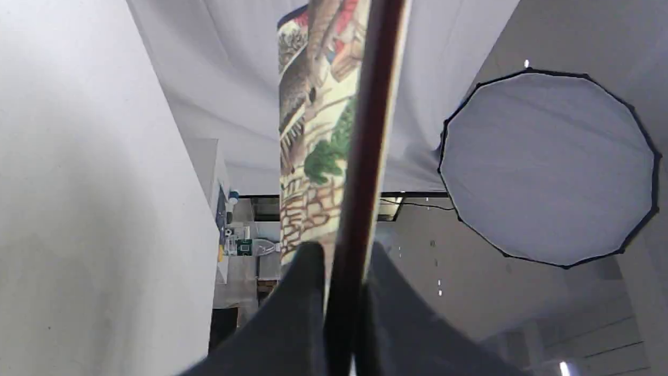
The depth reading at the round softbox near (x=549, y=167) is 6.4 feet.
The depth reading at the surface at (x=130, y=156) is 1.2 feet.
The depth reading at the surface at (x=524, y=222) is 6.3 feet.
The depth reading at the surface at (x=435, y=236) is 17.5 feet.
